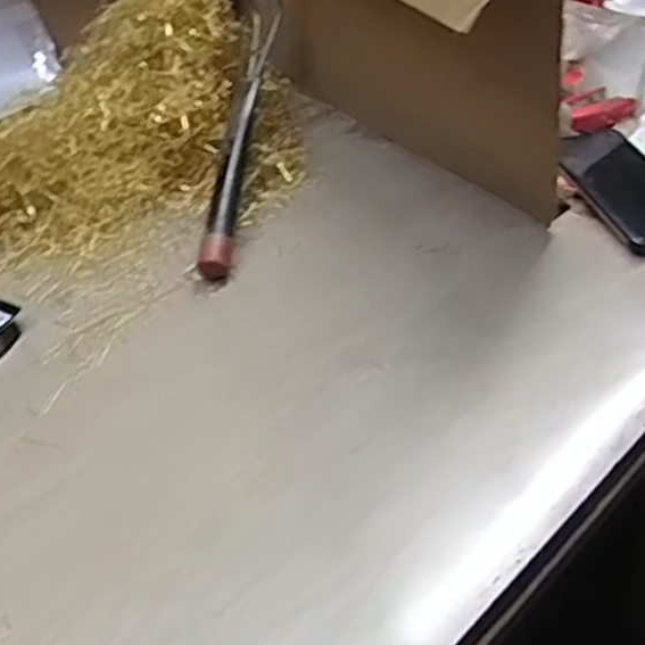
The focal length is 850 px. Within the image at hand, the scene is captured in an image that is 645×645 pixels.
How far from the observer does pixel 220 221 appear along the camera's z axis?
697mm

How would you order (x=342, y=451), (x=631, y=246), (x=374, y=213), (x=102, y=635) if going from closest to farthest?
(x=102, y=635) < (x=342, y=451) < (x=631, y=246) < (x=374, y=213)

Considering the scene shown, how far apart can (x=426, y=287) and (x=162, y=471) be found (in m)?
0.244

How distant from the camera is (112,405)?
0.593m

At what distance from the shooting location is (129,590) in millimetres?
495

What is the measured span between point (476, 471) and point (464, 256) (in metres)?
0.206

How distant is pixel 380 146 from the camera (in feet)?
2.760

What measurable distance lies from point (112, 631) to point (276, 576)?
3.62 inches

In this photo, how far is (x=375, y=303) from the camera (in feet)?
2.138

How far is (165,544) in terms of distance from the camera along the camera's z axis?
0.514 metres

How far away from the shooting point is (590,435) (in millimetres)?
547

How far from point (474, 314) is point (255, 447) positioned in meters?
0.195

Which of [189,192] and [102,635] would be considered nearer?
[102,635]

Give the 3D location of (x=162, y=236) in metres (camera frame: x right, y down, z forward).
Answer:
(-0.140, -0.076, 0.745)

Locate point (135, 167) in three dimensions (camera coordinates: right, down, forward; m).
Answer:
(-0.170, -0.141, 0.770)

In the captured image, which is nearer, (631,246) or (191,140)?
(631,246)

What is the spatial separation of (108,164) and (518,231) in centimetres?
36.6

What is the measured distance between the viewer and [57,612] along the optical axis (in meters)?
0.490

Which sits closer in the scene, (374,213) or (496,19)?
(496,19)

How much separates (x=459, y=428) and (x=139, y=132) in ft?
1.330

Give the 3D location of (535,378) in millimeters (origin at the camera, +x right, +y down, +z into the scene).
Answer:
(149, 39, 594)

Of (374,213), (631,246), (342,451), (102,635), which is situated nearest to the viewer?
(102,635)

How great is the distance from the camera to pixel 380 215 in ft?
2.443
